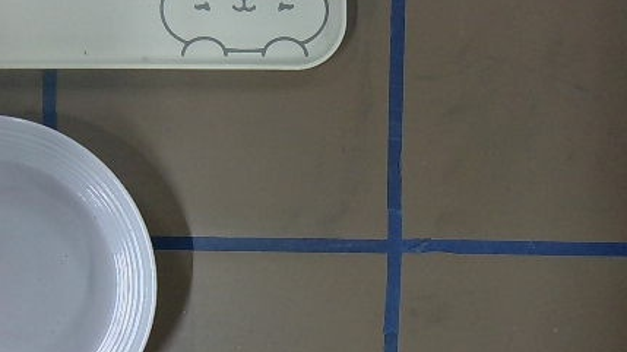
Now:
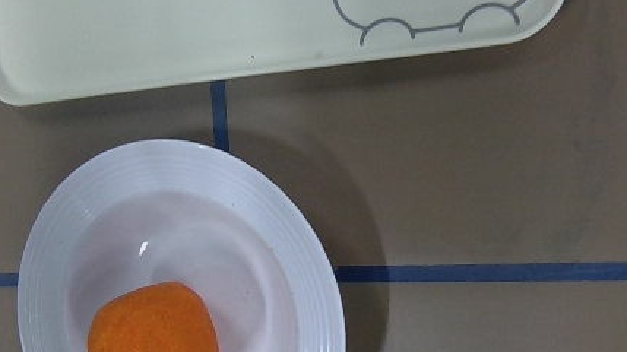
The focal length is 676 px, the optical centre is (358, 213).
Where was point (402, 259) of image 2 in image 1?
[205, 231]
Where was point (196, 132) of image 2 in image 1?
[25, 111]
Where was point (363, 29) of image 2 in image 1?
[184, 43]
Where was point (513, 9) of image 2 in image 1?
[304, 44]
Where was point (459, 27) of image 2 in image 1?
[262, 52]
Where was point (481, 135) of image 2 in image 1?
[274, 137]
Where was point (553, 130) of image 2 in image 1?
[327, 139]
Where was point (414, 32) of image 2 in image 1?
[226, 51]
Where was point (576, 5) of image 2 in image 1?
[349, 48]
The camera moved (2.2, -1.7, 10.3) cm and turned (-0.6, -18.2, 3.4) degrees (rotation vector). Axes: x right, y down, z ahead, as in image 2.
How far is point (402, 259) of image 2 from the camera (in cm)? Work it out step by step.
In image 1: (205, 231)
Lens distortion: small
Without the rotation = (205, 231) rotated by (0.6, 18.2, -3.4) degrees = (423, 226)
Shift in y = 226 - 259 = -33 px
Pixels from centre = 226 - 213 = 13 px
Depth = (focal length * move down - pixels from centre * move ahead) / shift = (676 * (-1.7) - 13 * 10.3) / (-33) = (-1149.2 - 133.9) / (-33) = -1283.1 / (-33) = 38.9 cm
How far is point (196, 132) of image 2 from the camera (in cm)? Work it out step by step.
In image 1: (25, 111)
Lens distortion: small
Without the rotation = (25, 111) rotated by (0.6, 18.2, -3.4) degrees = (257, 126)
Shift in x = 257 - 196 = 61 px
Pixels from centre = 257 - 358 = -101 px
Depth = (focal length * move right - pixels from centre * move ahead) / shift = (676 * 2.2 - (-101) * 10.3) / 61 = (1487.2 - (-1040.3)) / 61 = 2527.5 / 61 = 41.4 cm
